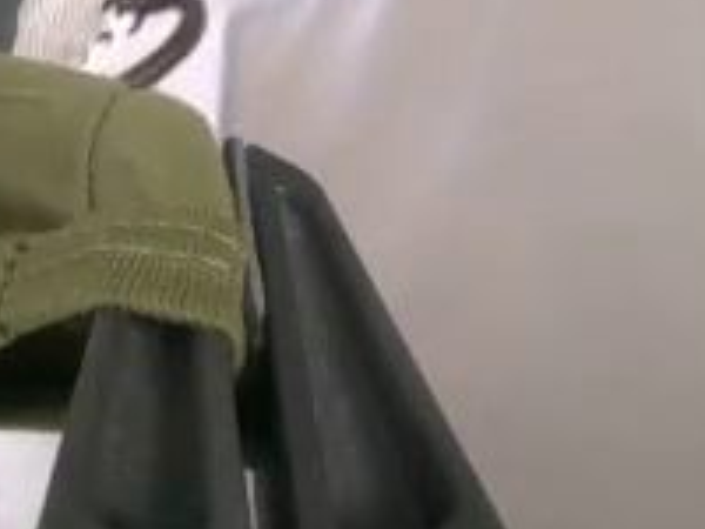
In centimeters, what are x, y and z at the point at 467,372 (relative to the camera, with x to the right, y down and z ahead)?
(9.6, 9.7, 107.9)

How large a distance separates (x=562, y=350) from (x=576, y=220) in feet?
0.41

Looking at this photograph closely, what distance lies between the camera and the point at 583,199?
1.09m

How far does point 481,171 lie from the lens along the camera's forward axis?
1.16 m

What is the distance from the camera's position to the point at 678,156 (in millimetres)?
1062

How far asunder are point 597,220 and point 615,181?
0.04m

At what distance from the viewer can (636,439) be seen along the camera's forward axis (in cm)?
98.1

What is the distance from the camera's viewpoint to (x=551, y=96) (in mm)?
1151

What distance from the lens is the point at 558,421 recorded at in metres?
1.02

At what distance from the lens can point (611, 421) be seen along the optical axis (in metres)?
1.00

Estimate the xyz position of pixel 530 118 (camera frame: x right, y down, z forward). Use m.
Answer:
(0.164, -0.143, 1.153)

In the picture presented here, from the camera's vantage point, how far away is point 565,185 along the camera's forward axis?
110.8cm

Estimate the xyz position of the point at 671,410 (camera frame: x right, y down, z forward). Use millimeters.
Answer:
(244, 115, 977)

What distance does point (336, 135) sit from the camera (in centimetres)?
126.7
